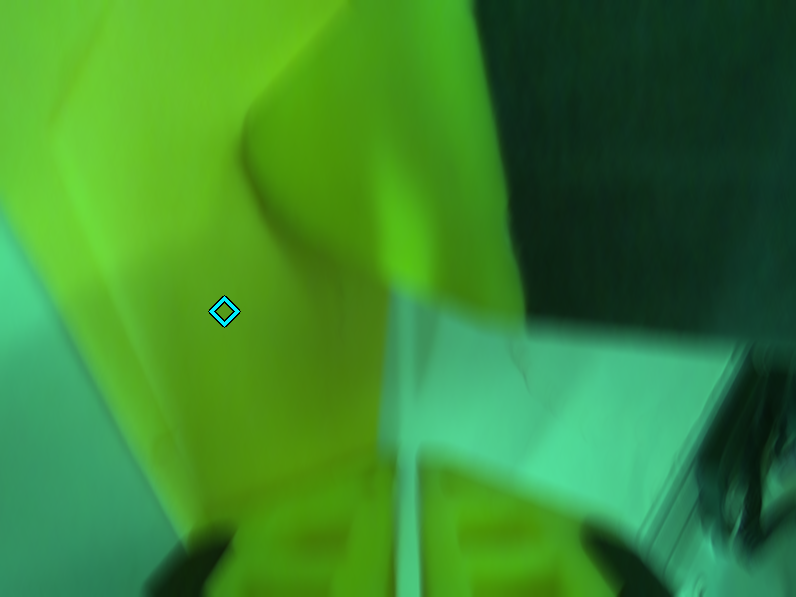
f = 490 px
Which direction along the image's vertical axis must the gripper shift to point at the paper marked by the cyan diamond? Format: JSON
{"estimate": "up"}

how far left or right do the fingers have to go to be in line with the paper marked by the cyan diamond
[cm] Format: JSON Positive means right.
{"right_cm": -2.6}

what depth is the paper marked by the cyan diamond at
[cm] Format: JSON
{"estimate_cm": 6.8}

